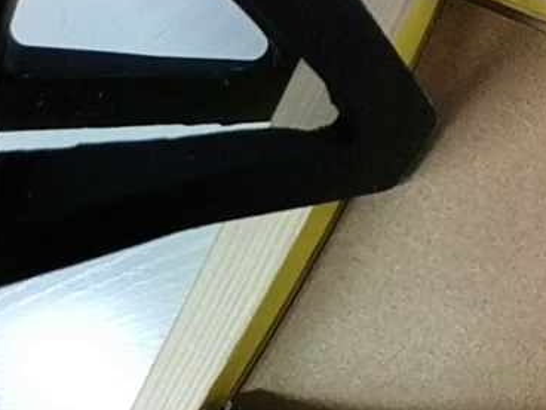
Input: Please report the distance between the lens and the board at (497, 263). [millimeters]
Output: about 71 mm
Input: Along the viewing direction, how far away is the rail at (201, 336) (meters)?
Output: about 0.093 m
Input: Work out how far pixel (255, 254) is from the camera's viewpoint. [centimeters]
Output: about 8.6 cm
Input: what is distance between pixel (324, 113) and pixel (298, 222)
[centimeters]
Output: about 2.0 cm
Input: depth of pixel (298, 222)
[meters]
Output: about 0.082 m
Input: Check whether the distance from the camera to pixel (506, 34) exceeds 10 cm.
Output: no
